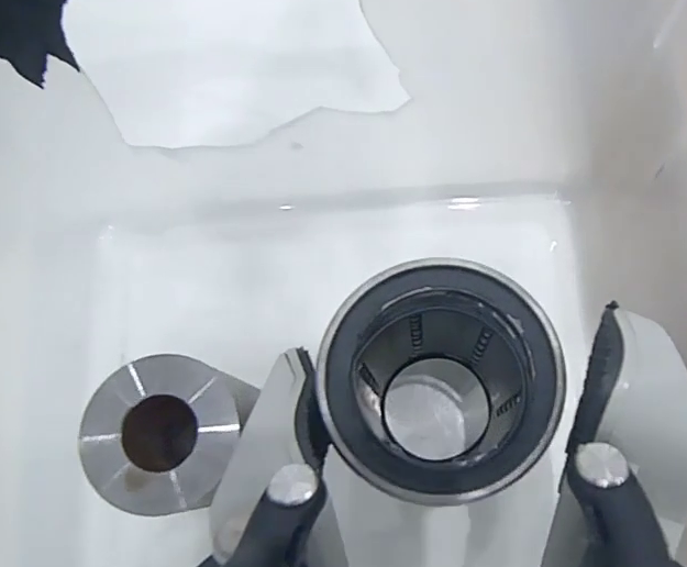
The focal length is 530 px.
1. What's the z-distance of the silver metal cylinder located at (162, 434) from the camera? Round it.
Roughly 5in.
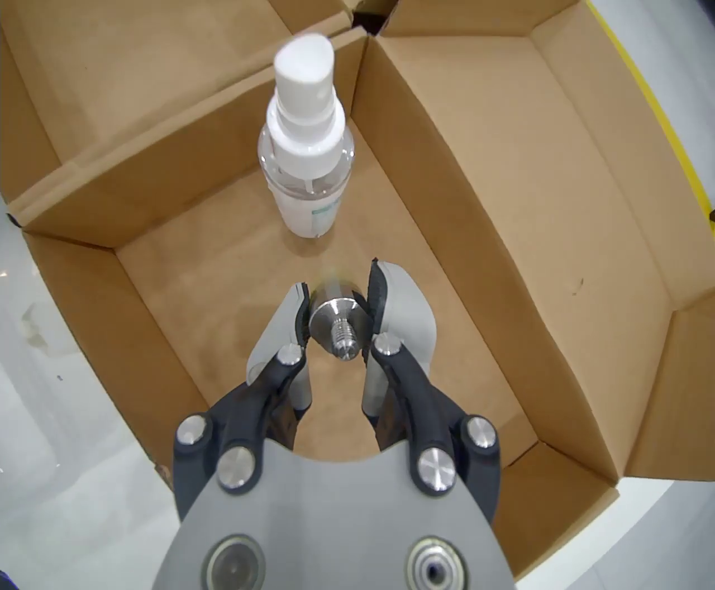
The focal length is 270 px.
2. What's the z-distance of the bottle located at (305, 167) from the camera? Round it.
Roughly 4in.
